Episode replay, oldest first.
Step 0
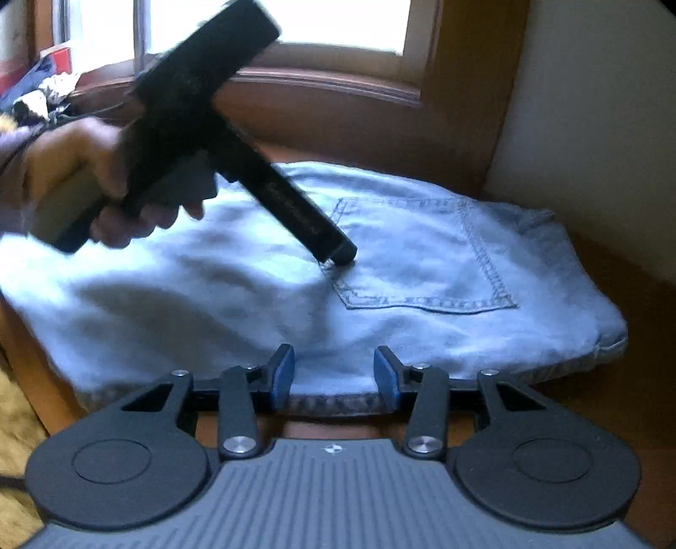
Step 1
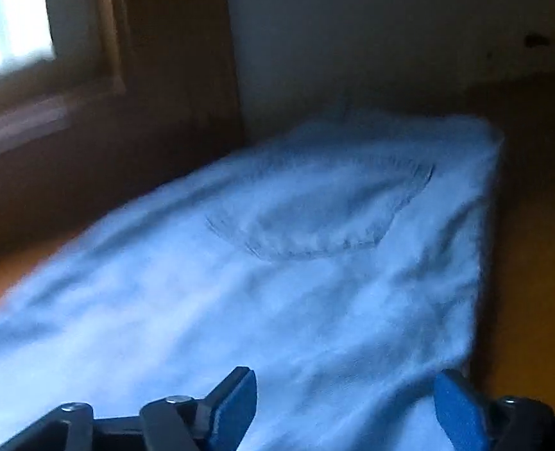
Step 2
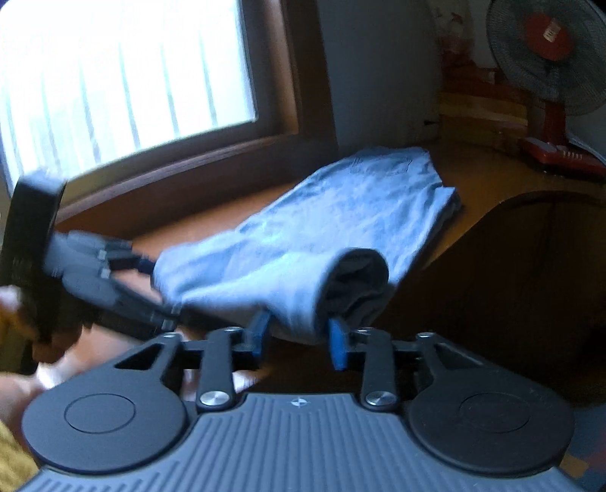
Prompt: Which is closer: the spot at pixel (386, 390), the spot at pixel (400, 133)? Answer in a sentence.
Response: The spot at pixel (386, 390) is the nearer one.

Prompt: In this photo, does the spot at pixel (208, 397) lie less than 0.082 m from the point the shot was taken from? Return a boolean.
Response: True

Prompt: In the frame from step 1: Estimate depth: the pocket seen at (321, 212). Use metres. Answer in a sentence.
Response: The depth is 0.291 m.

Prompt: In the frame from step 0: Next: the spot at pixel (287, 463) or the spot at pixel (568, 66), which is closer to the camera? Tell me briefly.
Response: Closer: the spot at pixel (287, 463)

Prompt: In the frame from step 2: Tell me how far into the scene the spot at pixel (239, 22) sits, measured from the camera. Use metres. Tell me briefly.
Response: Roughly 0.548 m from the viewpoint.

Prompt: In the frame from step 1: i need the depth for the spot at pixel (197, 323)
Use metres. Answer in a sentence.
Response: The depth is 0.219 m.

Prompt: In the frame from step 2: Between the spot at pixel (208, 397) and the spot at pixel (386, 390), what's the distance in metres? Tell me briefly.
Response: Around 0.045 m.

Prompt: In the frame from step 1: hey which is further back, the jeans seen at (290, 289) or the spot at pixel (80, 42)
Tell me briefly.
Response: The spot at pixel (80, 42).

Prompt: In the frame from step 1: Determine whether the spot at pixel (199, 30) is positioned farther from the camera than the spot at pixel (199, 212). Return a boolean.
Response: True

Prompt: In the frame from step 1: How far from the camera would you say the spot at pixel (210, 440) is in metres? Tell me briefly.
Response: Roughly 0.092 m.

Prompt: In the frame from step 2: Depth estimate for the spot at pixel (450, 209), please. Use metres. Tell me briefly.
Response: 0.359 m, roughly.

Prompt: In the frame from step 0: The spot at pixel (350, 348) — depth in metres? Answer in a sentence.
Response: The camera is 0.156 m from the spot at pixel (350, 348).

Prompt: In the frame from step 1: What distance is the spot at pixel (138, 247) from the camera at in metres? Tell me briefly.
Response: Somewhere near 0.286 m.

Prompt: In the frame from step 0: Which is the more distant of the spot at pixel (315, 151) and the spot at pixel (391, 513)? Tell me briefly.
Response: Farther: the spot at pixel (315, 151)

